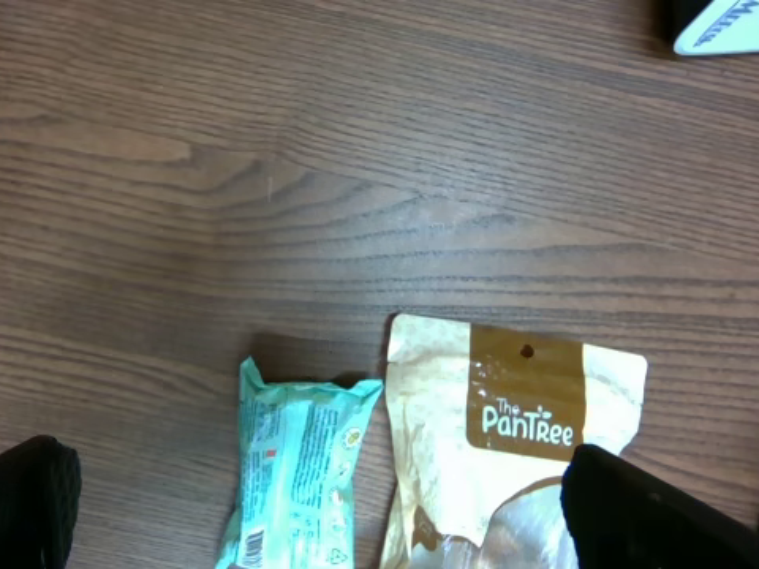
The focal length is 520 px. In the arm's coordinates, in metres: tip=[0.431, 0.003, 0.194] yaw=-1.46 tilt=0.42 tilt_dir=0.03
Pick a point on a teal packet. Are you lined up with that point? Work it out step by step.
Teal packet: pixel (302, 419)
Going straight down, the gripper lands at: (303, 331)
Offset right in the image ~ -0.001 m
Offset up in the image ~ -0.042 m
Image right, in the arm's axes = (cos(yaw), sin(yaw)) = (cos(-1.46), sin(-1.46)) = (0.111, -0.994)
Image up, in the arm's axes = (-sin(yaw), cos(yaw)) = (0.994, 0.111)
Move = offset right * image right + offset up * image up = -0.001 * (0.111, -0.994) + (-0.042) * (0.994, 0.111) = (-0.042, -0.004) m
New position = tip + move = (0.431, 0.003) + (-0.042, -0.004) = (0.389, -0.001) m
Length of the move = sqrt((-0.042)**2 + (-0.004)**2) = 0.042 m
Lined up (within 0.02 m)? 0.042 >= 0.02, so no
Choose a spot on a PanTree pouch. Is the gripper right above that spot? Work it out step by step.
PanTree pouch: pixel (502, 395)
Going straight down, the gripper lands at: (303, 331)
Offset right in the image ~ 0.106 m
Offset up in the image ~ -0.031 m
Image right, in the arm's axes = (cos(yaw), sin(yaw)) = (cos(-1.46), sin(-1.46)) = (0.111, -0.994)
Image up, in the arm's axes = (-sin(yaw), cos(yaw)) = (0.994, 0.111)
Move = offset right * image right + offset up * image up = 0.106 * (0.111, -0.994) + (-0.031) * (0.994, 0.111) = (-0.019, -0.109) m
New position = tip + move = (0.431, 0.003) + (-0.019, -0.109) = (0.412, -0.106) m
Length of the move = sqrt((-0.019)**2 + (-0.109)**2) = 0.111 m
Lined up (within 0.02 m)? 0.111 >= 0.02, so no
